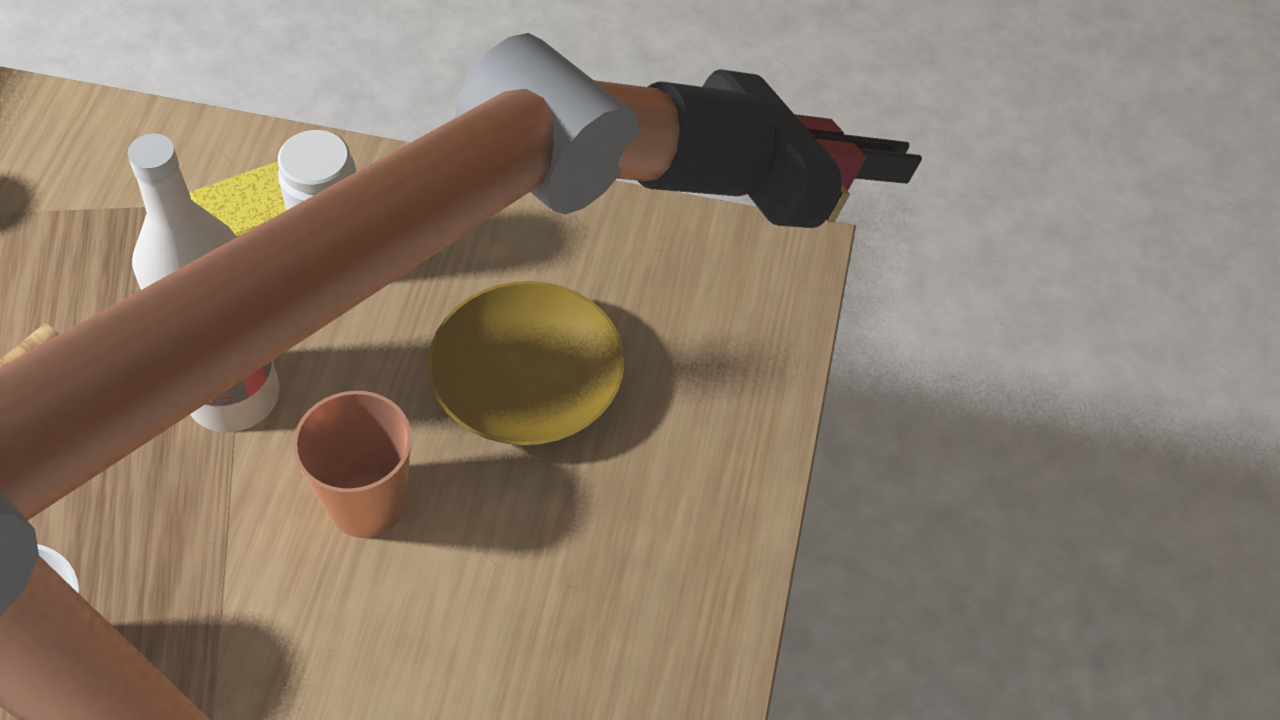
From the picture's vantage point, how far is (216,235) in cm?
115.2

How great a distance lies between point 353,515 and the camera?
3.989 feet

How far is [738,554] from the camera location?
1.262 m

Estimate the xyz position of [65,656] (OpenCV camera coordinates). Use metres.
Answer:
(-0.221, 0.114, 0.627)

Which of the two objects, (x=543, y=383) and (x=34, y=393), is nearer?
(x=34, y=393)

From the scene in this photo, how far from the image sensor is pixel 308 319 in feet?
2.238

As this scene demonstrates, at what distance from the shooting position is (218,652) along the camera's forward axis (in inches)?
47.45

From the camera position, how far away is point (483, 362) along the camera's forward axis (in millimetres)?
1348

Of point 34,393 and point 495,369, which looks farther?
point 495,369

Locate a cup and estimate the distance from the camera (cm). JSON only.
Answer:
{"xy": [356, 458], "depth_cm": 127.5}

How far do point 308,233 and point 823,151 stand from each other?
357 millimetres

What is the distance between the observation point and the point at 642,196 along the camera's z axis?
4.773 feet

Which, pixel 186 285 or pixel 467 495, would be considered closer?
pixel 186 285

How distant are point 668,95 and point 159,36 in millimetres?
2052

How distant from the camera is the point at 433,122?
8.712 ft

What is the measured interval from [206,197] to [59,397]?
84.9 centimetres

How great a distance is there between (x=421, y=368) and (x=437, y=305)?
65 mm

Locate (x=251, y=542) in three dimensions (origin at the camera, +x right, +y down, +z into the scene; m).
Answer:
(-0.300, 0.141, 1.256)
